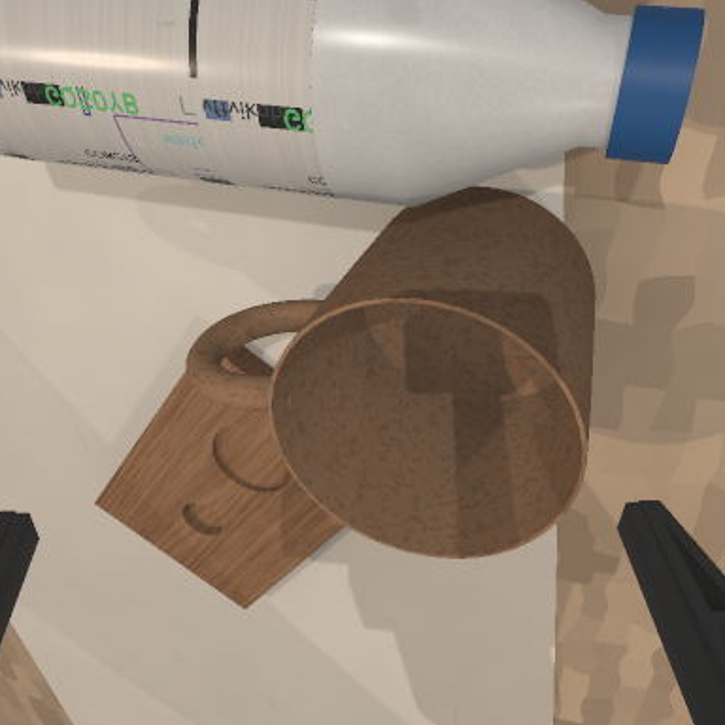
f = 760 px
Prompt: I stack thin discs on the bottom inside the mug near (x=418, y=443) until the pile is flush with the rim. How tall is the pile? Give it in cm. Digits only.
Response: 7

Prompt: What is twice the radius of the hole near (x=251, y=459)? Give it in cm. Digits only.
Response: 3

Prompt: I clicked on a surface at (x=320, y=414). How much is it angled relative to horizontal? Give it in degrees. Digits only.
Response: 88

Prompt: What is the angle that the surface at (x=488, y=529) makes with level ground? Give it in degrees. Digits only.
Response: 88

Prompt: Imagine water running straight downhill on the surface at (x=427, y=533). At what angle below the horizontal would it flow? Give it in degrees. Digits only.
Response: 89

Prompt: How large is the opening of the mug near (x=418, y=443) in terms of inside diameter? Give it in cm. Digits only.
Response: 8

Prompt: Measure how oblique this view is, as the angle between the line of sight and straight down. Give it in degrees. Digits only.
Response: 37

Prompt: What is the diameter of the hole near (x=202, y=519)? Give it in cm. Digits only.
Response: 2

